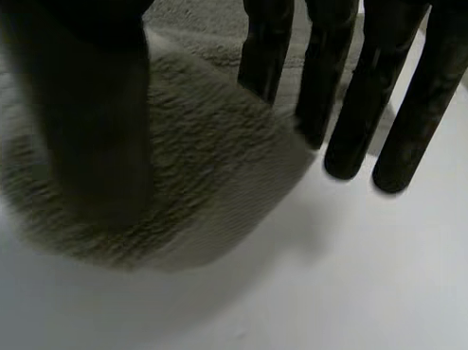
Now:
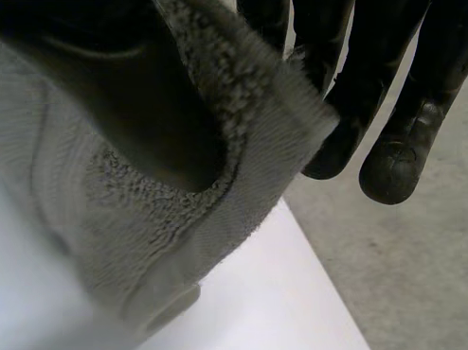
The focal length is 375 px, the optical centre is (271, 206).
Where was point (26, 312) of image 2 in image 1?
[292, 276]
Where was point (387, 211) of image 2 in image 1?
out of view
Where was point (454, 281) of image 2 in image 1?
out of view
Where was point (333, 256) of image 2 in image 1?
out of view
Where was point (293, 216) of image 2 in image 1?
out of view
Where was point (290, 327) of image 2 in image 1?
out of view
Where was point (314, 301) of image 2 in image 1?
out of view
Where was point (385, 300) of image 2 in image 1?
out of view
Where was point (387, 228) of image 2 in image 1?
out of view
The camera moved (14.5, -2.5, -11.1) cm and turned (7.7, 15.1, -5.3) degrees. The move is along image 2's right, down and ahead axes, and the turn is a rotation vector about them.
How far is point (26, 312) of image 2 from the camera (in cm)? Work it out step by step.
In image 1: (292, 276)
Lens distortion: small
With the camera's turn undone = (292, 276) rotated by (-7.7, -15.1, 5.3) degrees = (181, 329)
Parallax in x = 181 - 26 = 155 px
Pixels from centre = 181 - 271 = -90 px
Depth = (focal length * move right - pixels from centre * move ahead) / parallax = (375 * 14.5 - (-90) * (-11.1)) / 155 = (5437.5 - 999) / 155 = 4438.5 / 155 = 28.6 cm
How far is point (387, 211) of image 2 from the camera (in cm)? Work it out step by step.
In image 1: out of view, so can't triangulate
Estimated depth ≈ 65.7 cm
